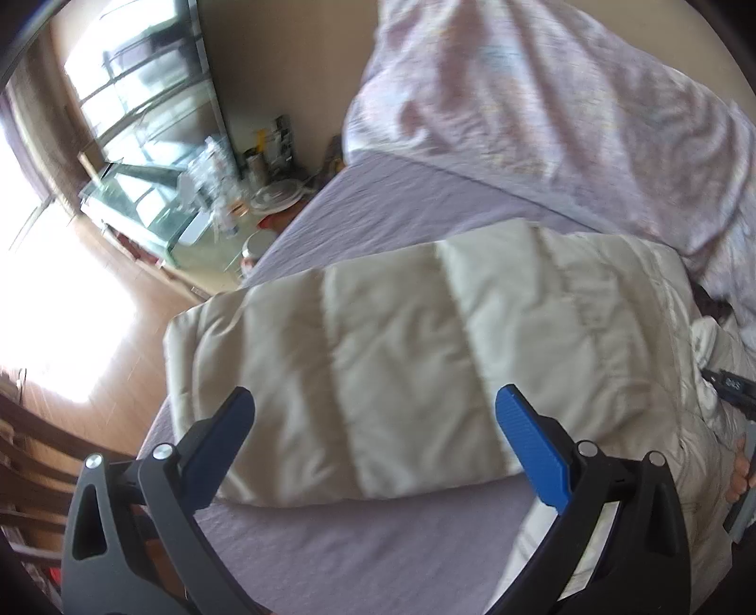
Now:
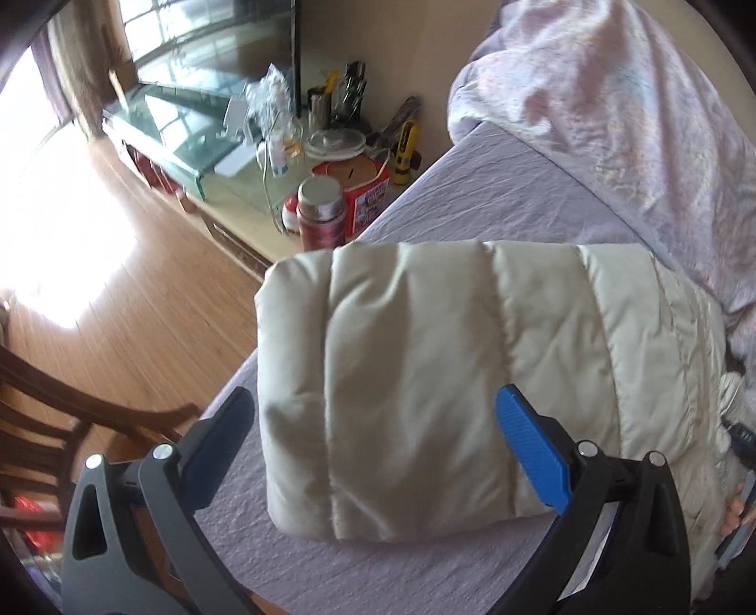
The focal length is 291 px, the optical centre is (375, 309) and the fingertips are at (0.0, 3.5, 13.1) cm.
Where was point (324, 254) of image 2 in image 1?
[205, 304]
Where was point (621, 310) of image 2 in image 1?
[481, 291]
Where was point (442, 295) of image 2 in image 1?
[268, 319]
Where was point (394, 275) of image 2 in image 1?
[237, 310]
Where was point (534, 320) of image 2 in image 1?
[356, 323]
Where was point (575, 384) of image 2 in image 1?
[408, 373]
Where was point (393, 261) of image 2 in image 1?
[241, 300]
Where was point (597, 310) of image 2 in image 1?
[450, 298]
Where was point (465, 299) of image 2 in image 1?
[285, 318]
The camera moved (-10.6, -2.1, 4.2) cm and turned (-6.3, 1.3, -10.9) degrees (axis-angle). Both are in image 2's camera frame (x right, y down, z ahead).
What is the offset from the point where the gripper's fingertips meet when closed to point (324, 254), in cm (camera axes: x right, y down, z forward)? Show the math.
Same point in image 1: (205, 304)
Lens distortion: too large to triangulate
Depth by eye ≈ 14.4 cm
Right of the camera = (x - centre x) × depth / focal length = (324 - 375) × 14.4 / 291 = -2.5 cm
Down from the camera = (y - centre y) × depth / focal length = (254 - 309) × 14.4 / 291 = -2.7 cm
Offset = (right, down, depth) - fingertips = (-2.5, -2.7, 14.4) - (0.0, 3.5, 13.1) = (-2.5, -6.2, 1.3) cm
If I closed now, would that point be between the fingertips? no
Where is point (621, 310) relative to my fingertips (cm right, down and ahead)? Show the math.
Same point in image 1: (481, 291)
Lens distortion: too large to triangulate
Depth by eye ≈ 15.8 cm
Right of the camera ≈ 18.2 cm
Down from the camera ≈ 0.1 cm
Offset = (right, down, depth) - fingertips = (18.2, 0.1, 15.8) - (0.0, 3.5, 13.1) = (18.2, -3.4, 2.7) cm
If I closed now, would that point be between the fingertips? no
